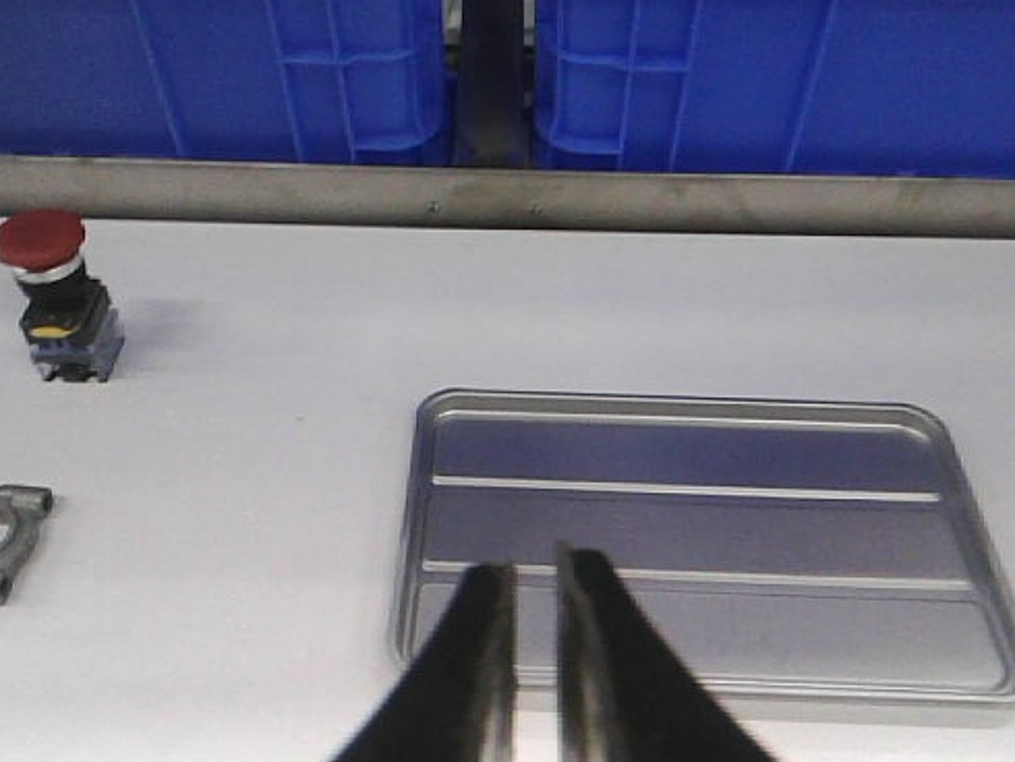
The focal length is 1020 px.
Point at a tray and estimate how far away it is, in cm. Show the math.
Location: (802, 545)
Edge pixels: (405, 537), (993, 556)
Apparent size = √((993 - 405)² + (556 - 537)²) = 588 px
Real size ≈ 23.5 cm
Distance from the camera = focal length · real size / apparent size = 1020 · 23.5 / 588 = 40.8 cm
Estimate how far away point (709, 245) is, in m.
0.564
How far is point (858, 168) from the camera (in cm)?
56.4
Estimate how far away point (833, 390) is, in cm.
48.5
